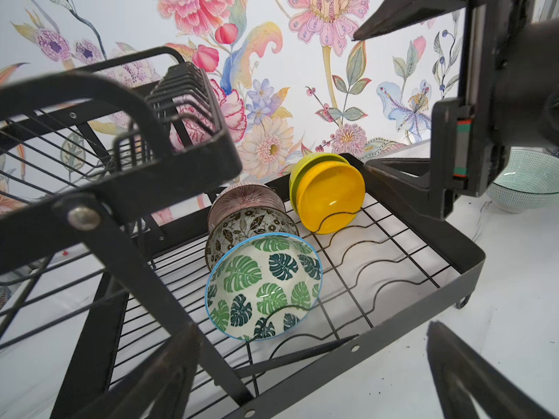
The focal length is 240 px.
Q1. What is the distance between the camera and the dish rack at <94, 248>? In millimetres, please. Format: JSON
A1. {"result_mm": 84}

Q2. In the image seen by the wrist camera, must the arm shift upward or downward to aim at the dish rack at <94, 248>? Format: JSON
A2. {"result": "up"}

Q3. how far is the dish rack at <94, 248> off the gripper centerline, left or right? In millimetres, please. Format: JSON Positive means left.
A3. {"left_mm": 77}

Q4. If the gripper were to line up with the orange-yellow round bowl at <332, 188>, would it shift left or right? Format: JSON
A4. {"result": "right"}

